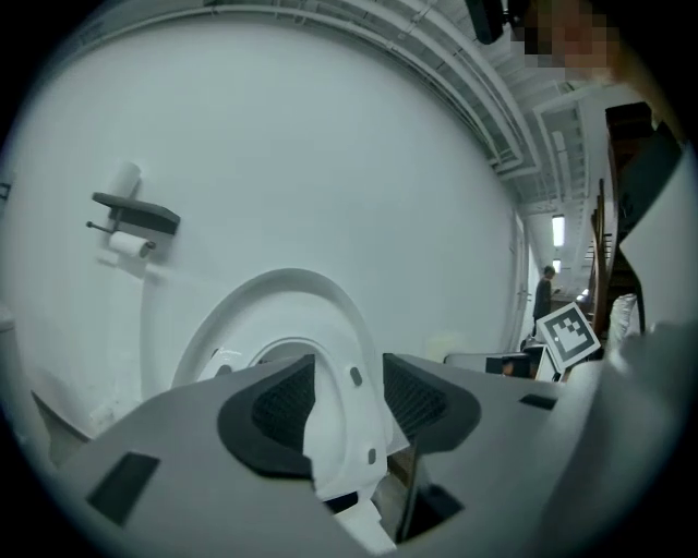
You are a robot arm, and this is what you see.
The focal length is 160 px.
Is the camera closer to the spot at pixel x=484, y=214 than to the spot at pixel x=207, y=262?
A. Yes
B. No
B. No
Is the camera closer to the spot at pixel x=479, y=305 than to the spot at pixel x=396, y=302?
A. No
B. Yes
A. No
Is the camera closer to the spot at pixel x=430, y=233 than to the spot at pixel x=203, y=349?
A. No
B. Yes
A. No
is the spot at pixel x=359, y=337 further away than 700 mm from cam
A. No
B. Yes
A. No
